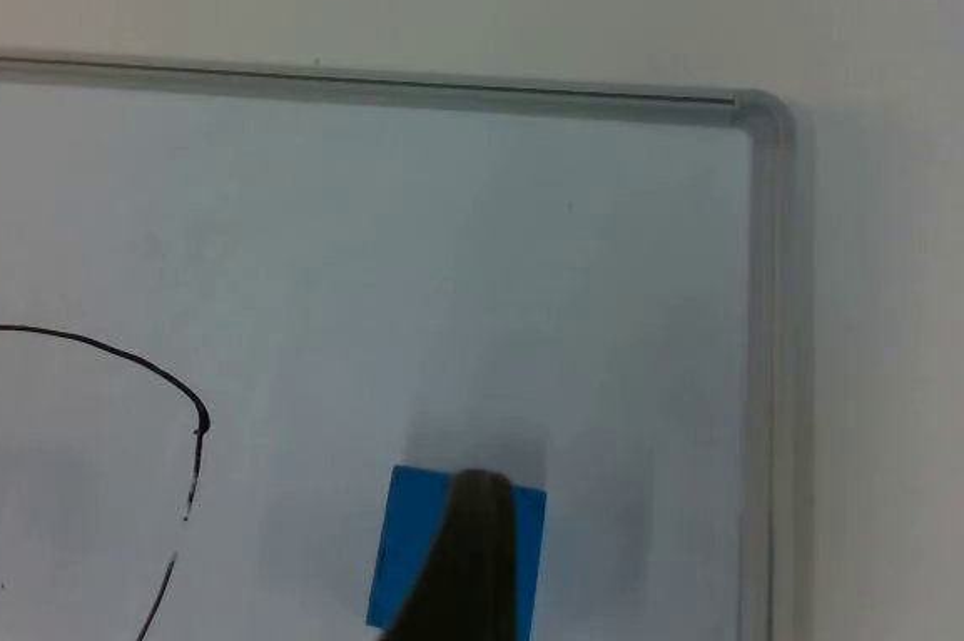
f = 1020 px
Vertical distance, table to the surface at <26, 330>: 0 mm
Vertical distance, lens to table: 380 mm
